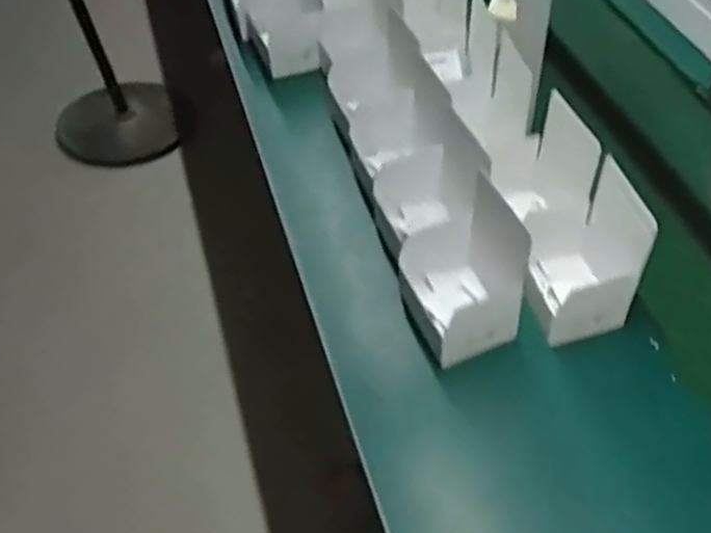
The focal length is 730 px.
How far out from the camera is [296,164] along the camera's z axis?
49.65 inches

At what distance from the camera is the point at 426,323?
3.361 ft

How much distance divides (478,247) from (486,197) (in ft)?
0.30

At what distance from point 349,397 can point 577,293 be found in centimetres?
32.9

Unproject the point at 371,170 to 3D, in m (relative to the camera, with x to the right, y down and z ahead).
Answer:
(0.030, -0.150, 1.168)

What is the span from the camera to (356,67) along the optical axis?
127.8 cm

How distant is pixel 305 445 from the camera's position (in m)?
1.11

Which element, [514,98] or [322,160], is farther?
[322,160]

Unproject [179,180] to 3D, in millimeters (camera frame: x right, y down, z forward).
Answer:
(-596, -298, 2680)

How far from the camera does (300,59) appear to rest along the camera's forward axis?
148.7 centimetres

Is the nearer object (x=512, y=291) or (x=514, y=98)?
(x=512, y=291)

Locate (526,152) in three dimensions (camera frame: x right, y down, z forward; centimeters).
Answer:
(27.5, -18.2, 114.2)

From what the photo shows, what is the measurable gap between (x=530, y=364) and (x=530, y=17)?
1.657 feet

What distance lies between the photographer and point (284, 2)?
1473 mm

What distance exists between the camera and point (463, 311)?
0.92m

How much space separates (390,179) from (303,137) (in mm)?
223

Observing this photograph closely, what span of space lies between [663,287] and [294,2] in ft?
3.02

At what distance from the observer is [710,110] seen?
53.22 inches

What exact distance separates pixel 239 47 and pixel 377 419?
2.737ft

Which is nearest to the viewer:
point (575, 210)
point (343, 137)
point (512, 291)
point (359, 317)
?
point (512, 291)

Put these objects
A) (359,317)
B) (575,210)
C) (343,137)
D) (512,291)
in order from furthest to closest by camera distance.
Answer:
(343,137), (575,210), (359,317), (512,291)

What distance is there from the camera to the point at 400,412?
952 mm

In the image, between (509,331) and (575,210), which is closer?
(509,331)
